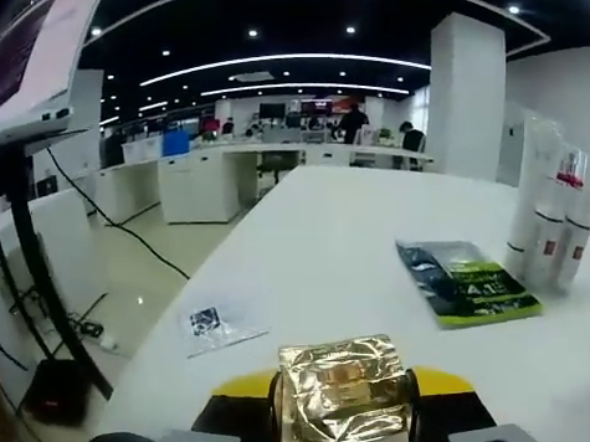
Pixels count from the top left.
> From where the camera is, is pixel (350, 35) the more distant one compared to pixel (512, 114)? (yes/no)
Yes
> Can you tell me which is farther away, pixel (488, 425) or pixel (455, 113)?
pixel (455, 113)
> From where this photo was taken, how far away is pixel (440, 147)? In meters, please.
2.39
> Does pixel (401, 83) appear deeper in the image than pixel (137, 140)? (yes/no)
Yes
